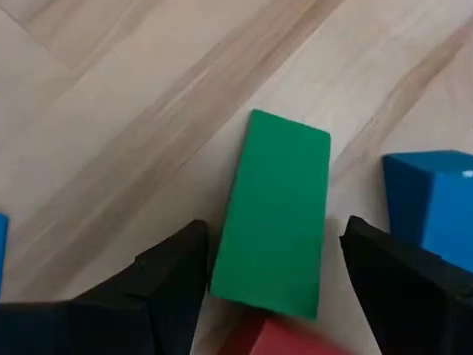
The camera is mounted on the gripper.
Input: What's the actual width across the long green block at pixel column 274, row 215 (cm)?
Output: It's about 2.9 cm across.
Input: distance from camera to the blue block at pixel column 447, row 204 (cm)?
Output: The camera is 9.5 cm from the blue block at pixel column 447, row 204.
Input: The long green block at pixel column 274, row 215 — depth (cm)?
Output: It's 9.3 cm away.
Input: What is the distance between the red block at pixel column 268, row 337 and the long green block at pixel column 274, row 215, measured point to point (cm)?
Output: They're about 3.2 cm apart.
